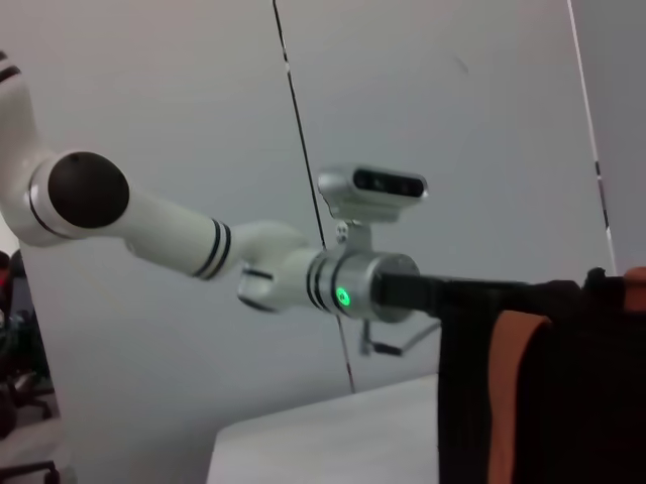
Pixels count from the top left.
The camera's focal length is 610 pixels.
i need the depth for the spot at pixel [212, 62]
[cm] Depth: 83.6 cm.
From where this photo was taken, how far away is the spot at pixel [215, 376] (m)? 0.850 m.
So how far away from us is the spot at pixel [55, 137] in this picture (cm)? Roughly 81.9 cm.
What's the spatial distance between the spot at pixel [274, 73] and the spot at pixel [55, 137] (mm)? Somewhere around 304 mm.
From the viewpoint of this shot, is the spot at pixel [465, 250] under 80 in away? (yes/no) yes
